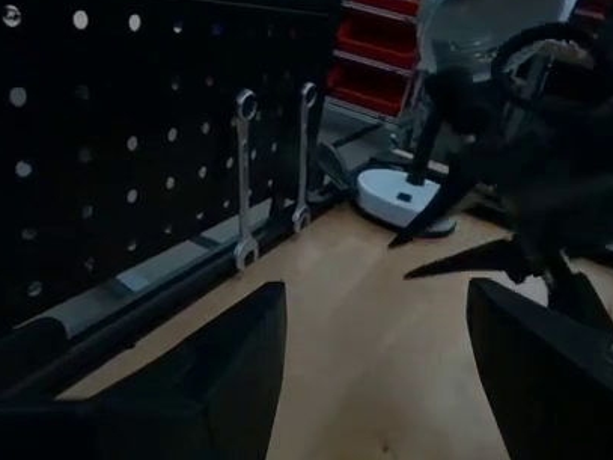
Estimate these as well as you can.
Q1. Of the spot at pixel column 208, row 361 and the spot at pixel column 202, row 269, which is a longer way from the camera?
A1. the spot at pixel column 202, row 269

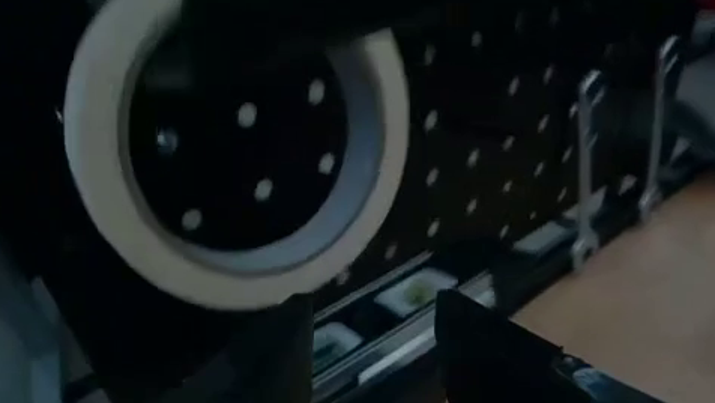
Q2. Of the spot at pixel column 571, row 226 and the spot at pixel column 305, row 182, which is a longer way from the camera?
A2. the spot at pixel column 571, row 226

